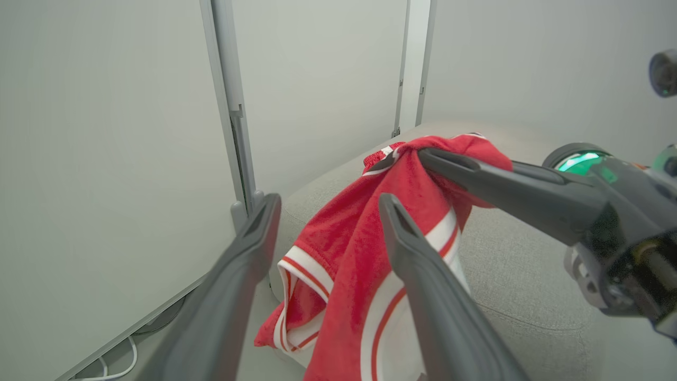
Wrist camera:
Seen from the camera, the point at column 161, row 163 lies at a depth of 0.55 m.
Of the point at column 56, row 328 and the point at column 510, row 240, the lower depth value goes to the point at column 510, row 240.
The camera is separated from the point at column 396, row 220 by 0.09 m.
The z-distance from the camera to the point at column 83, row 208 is 0.45 m.
